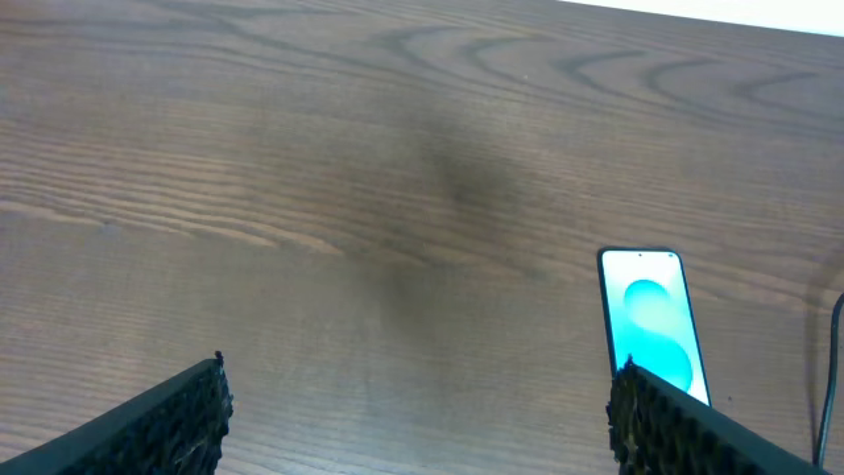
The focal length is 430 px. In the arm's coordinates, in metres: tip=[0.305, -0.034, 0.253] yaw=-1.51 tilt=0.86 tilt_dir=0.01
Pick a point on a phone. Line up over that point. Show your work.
Phone: pixel (649, 318)
Spot straight below the gripper: (401, 410)
Gap right in the image ≈ 0.210 m
Gap up in the image ≈ 0.074 m
Image right, in the arm's axes = (cos(yaw), sin(yaw)) = (cos(-1.51), sin(-1.51)) = (0.061, -0.998)
Image up, in the arm's axes = (-sin(yaw), cos(yaw)) = (0.998, 0.061)
Move = gap right * image right + gap up * image up = 0.210 * (0.061, -0.998) + 0.074 * (0.998, 0.061) = (0.087, -0.205) m
New position = tip + move = (0.305, -0.034) + (0.087, -0.205) = (0.392, -0.239) m
Distance to move = sqrt(0.087^2 + (-0.205)^2) = 0.223 m
Already lined up (within 0.02 m)? 0.223 >= 0.02, so no
